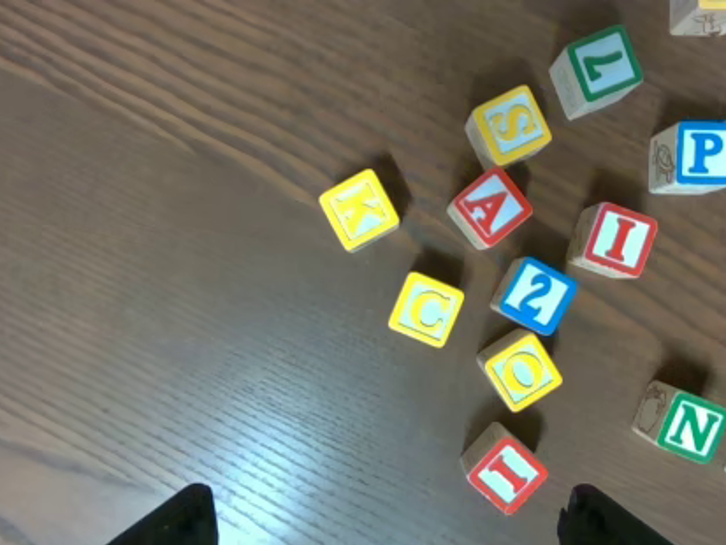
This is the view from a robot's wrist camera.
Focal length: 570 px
how wide would u say the yellow block at x=357, y=208 is -> around 1.1 inches
How much jaw opening does the blue-lettered cube at x=533, y=296 require? -> around 1.3 inches
